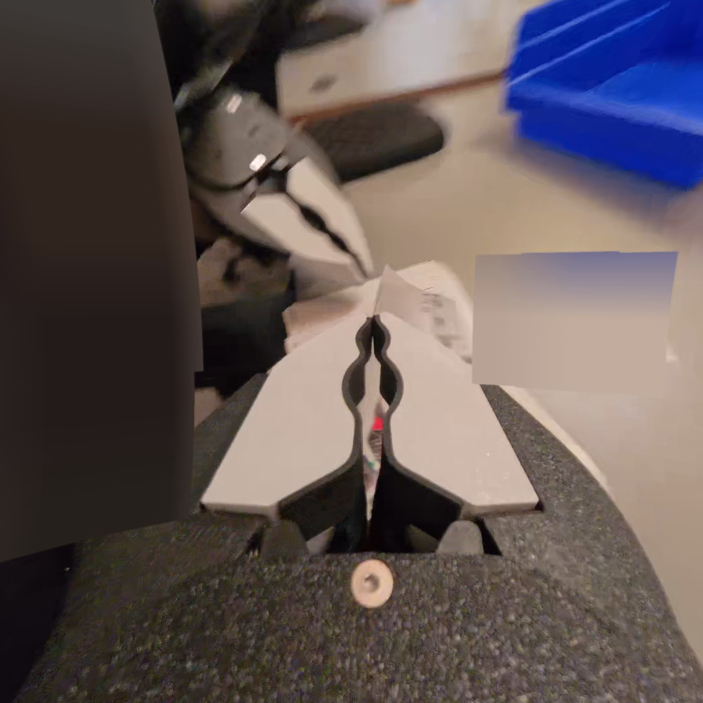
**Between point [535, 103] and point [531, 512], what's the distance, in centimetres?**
40.7

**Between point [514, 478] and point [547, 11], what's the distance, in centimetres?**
45.7

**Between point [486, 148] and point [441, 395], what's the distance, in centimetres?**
39.2

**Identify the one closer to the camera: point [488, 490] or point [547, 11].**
point [488, 490]

